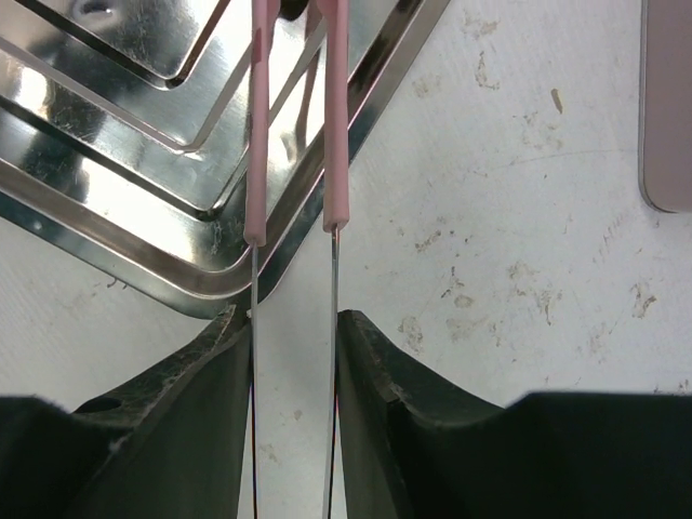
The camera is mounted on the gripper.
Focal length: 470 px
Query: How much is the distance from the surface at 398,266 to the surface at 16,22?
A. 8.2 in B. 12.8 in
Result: A
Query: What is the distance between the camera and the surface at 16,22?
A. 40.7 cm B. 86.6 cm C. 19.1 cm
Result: C
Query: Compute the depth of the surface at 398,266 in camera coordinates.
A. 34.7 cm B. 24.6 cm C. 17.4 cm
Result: B
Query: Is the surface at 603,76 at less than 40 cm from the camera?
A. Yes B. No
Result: A
